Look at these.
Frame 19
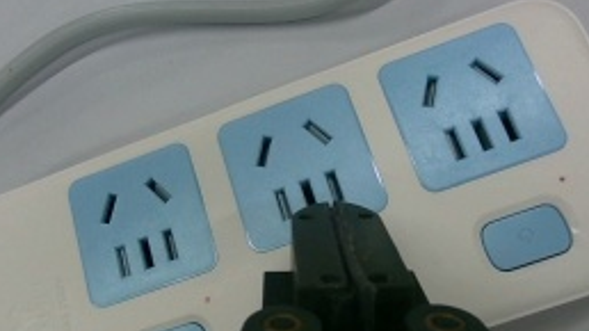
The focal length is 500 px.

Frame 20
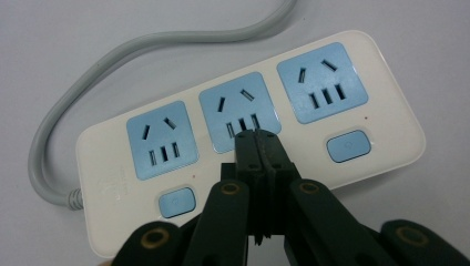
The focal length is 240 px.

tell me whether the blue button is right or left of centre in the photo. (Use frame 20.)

Right

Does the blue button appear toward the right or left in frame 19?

Right

